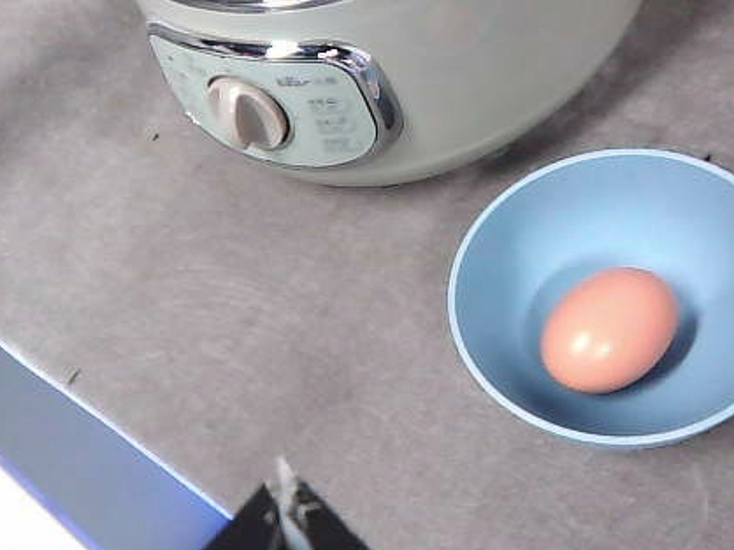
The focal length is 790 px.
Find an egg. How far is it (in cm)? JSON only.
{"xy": [608, 327], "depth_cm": 30.6}
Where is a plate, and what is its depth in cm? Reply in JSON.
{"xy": [501, 341], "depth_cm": 33.3}
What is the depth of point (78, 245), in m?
0.47
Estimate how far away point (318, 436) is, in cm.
37.1
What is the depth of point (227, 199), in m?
0.45
